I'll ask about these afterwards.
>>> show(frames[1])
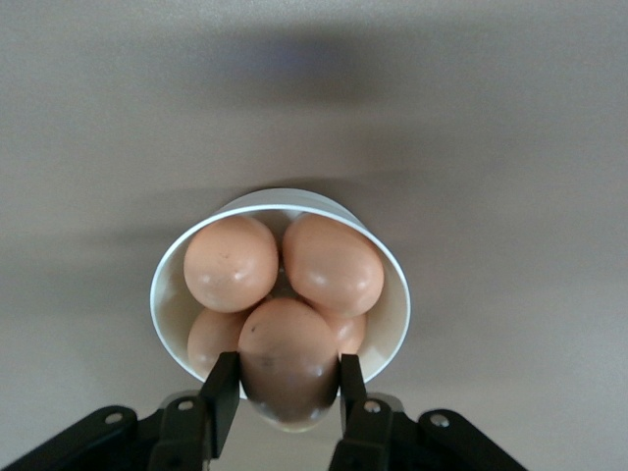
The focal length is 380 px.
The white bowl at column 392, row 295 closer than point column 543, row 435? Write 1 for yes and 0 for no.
1
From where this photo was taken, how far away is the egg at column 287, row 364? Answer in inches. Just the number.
5.5
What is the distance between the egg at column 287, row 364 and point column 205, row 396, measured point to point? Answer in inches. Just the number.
1.2
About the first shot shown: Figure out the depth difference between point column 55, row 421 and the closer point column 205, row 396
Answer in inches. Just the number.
6.5
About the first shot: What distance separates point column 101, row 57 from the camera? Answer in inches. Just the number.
6.4
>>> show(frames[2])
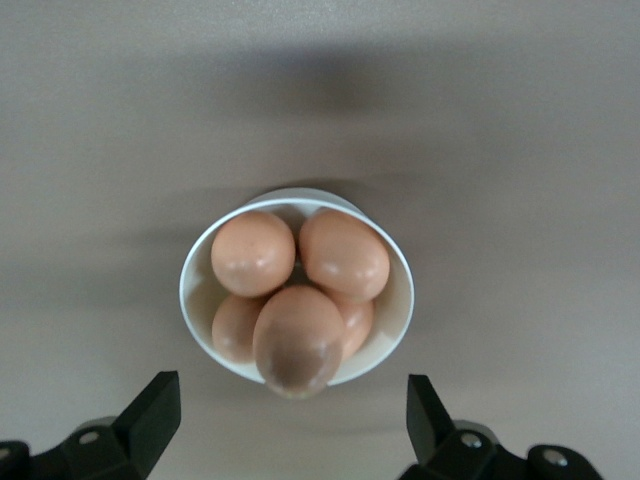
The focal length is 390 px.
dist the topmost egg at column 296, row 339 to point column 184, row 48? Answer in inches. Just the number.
5.8
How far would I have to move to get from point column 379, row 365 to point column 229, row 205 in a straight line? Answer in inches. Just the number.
6.3
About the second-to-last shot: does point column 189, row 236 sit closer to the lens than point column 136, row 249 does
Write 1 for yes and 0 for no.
1
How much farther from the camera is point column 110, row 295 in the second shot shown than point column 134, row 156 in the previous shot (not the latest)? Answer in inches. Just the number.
2.6
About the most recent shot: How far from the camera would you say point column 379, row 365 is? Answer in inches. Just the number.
11.2
